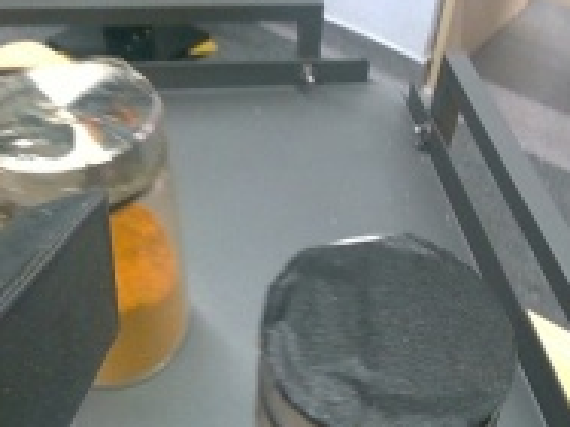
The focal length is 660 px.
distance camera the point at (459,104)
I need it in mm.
314 mm

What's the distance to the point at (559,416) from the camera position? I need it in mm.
235 mm

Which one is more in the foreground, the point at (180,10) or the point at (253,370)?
The point at (253,370)

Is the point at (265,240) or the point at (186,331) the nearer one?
The point at (186,331)

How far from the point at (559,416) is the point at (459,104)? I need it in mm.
150 mm

